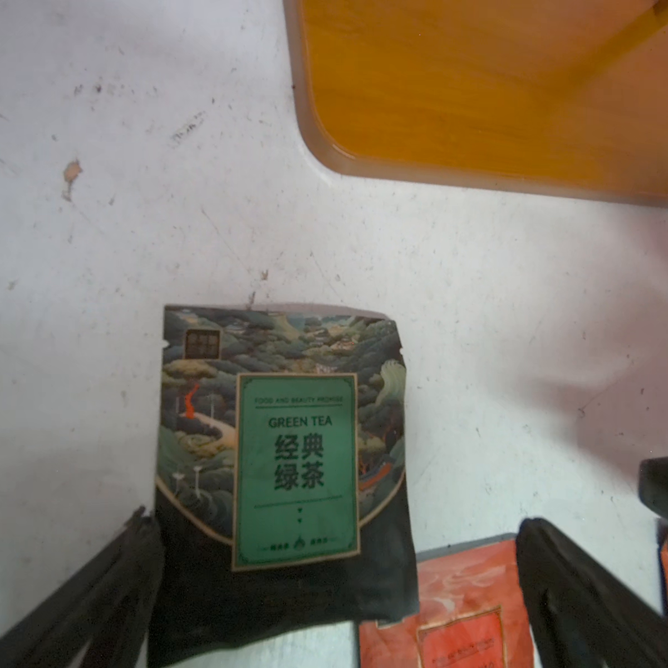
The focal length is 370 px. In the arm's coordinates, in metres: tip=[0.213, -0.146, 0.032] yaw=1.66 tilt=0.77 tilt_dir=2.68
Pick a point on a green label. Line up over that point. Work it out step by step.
Green label: pixel (293, 468)
Where the gripper would land: (312, 520)
Gap right in the picture ≈ -0.006 m
Gap up in the picture ≈ 0.014 m
Picture right, in the arm's axes = (cos(yaw), sin(yaw)) = (cos(1.66), sin(1.66)) = (-0.089, 0.996)
Picture up, in the arm's axes = (-sin(yaw), cos(yaw)) = (-0.996, -0.089)
Move = gap right * picture right + gap up * picture up = -0.006 * (-0.089, 0.996) + 0.014 * (-0.996, -0.089) = (-0.013, -0.007) m
New position = tip + move = (0.213, -0.146) + (-0.013, -0.007) = (0.200, -0.153) m
Length of the move = sqrt((-0.013)^2 + (-0.007)^2) = 0.015 m
Lined up to begin with (within 0.02 m)? 0.015 < 0.02, so yes
